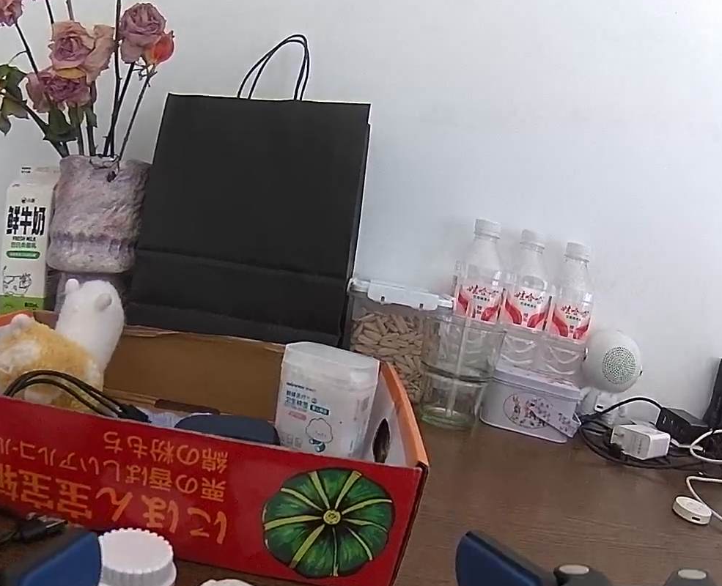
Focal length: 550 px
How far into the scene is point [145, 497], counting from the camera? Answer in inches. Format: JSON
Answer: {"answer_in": 8.7}
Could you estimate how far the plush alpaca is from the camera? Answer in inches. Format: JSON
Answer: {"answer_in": 13.3}
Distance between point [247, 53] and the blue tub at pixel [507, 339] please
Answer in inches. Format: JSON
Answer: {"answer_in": null}
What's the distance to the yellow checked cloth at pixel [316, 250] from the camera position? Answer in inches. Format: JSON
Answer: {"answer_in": null}
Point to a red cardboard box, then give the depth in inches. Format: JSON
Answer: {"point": [163, 499], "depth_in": 8.8}
